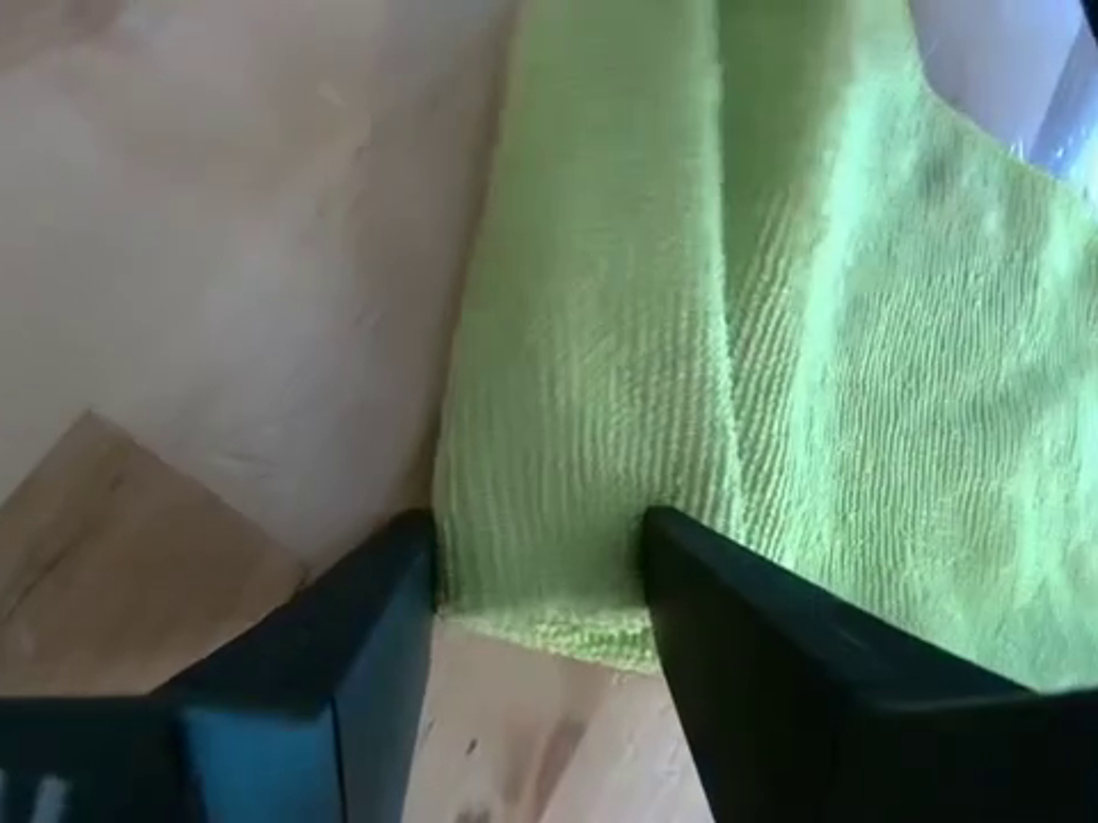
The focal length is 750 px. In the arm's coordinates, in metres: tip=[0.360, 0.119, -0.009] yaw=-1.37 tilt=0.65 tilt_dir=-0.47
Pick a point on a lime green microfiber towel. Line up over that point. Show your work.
Lime green microfiber towel: at (815, 334)
Spot straight below the gripper: (540, 540)
Offset right in the image ~ 0.059 m
Offset up in the image ~ 0.037 m
Image right, in the arm's axes = (cos(yaw), sin(yaw)) = (cos(-1.37), sin(-1.37)) = (0.199, -0.980)
Image up, in the arm's axes = (-sin(yaw), cos(yaw)) = (0.980, 0.199)
Move = offset right * image right + offset up * image up = 0.059 * (0.199, -0.980) + 0.037 * (0.980, 0.199) = (0.048, -0.050) m
Goal = tip + move = (0.360, 0.119) + (0.048, -0.050) = (0.408, 0.069) m
Length of the move = sqrt(0.048**2 + (-0.050)**2) = 0.069 m
Lined up before moving (within 0.02 m)? 0.069 >= 0.02, so no
